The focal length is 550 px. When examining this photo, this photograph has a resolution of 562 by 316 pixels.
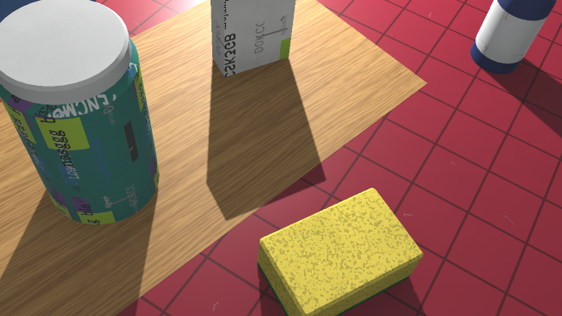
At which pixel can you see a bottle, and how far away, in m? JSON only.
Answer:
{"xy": [516, 17], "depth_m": 0.506}

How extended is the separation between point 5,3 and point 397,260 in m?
1.424

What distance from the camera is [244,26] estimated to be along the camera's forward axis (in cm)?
48.8

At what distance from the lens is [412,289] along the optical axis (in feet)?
1.358

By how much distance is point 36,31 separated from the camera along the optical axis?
0.328 meters

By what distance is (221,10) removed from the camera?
0.467 meters

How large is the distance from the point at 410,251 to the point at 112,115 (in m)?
0.221

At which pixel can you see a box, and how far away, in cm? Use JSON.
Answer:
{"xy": [252, 18], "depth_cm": 48.5}

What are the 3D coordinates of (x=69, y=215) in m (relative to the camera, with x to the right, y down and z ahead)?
(-0.160, 0.043, 0.415)

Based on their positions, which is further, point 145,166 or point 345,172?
point 345,172

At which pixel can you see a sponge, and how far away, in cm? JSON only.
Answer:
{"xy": [336, 260], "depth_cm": 37.9}

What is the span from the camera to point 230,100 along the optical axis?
0.510 meters

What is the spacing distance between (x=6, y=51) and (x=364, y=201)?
0.255 meters

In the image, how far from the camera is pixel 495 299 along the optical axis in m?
0.414

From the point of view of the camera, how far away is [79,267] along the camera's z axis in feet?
1.323

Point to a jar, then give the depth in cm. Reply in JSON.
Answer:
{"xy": [78, 105], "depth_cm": 31.9}

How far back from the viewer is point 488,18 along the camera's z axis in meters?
0.535

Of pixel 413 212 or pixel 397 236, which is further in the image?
pixel 413 212

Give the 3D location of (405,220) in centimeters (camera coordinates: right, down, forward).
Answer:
(10.2, 5.1, 44.9)

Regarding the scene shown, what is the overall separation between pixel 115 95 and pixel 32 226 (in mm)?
157

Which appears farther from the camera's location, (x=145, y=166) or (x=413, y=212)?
(x=413, y=212)
